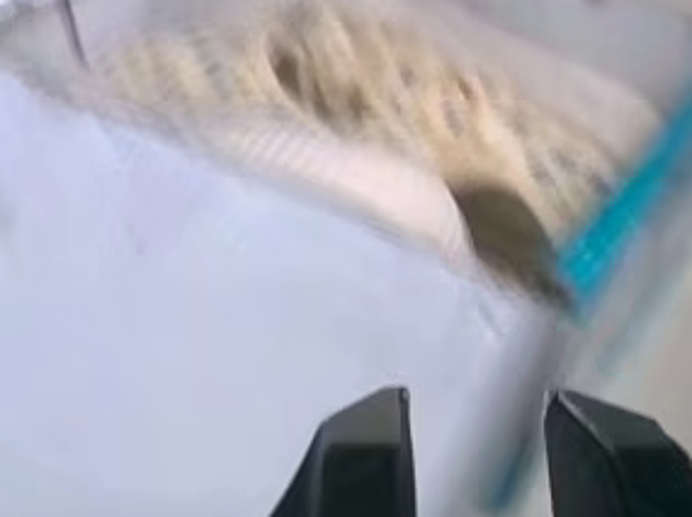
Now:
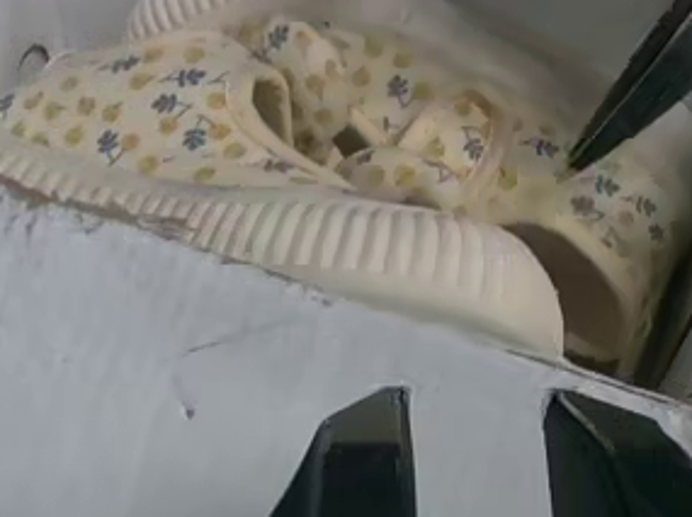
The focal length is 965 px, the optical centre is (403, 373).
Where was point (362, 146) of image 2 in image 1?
[364, 113]
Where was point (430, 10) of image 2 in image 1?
[449, 19]
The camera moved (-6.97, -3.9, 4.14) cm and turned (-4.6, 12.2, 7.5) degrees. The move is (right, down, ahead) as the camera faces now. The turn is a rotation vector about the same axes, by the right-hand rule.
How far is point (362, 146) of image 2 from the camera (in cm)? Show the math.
Match in image 1: (364, 113)
Lens distortion: small
Corrected for the turn = (364, 113) rotated by (4.6, -12.2, -7.5) degrees = (108, 38)
Parallax in x = 108 - 362 = -254 px
Pixels from centre = 108 - 403 = -295 px
Depth = (focal length * move right - pixels from centre * move ahead) / parallax = (965 * (-6.97) - (-295) * 4.14) / (-254) = (-6726.05 - (-1221.3)) / (-254) = -5504.75 / (-254) = 21.7 cm
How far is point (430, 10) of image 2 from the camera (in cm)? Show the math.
Match in image 1: (449, 19)
Lens distortion: small
Corrected for the turn = (449, 19) rotated by (4.6, -12.2, -7.5) degrees = (186, -69)
Parallax in x = 186 - 430 = -244 px
Pixels from centre = 186 - 403 = -217 px
Depth = (focal length * move right - pixels from centre * move ahead) / parallax = (965 * (-6.97) - (-217) * 4.14) / (-244) = (-6726.05 - (-898.38)) / (-244) = -5827.67 / (-244) = 23.9 cm
